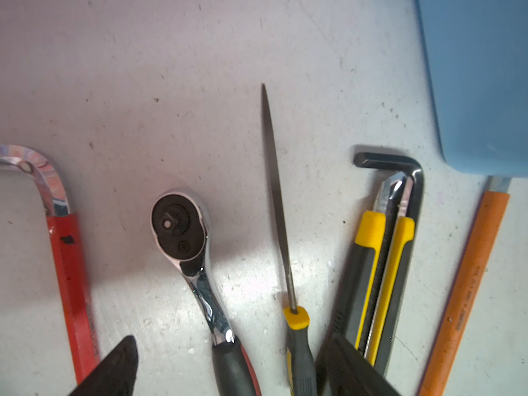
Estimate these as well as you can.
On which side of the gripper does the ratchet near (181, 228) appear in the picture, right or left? left
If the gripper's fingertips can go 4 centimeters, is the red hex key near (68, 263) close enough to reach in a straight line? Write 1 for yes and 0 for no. 0
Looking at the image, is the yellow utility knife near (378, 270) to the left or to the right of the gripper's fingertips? right
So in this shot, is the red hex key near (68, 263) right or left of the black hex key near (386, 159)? left
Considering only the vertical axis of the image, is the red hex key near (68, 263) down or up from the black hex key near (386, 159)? down
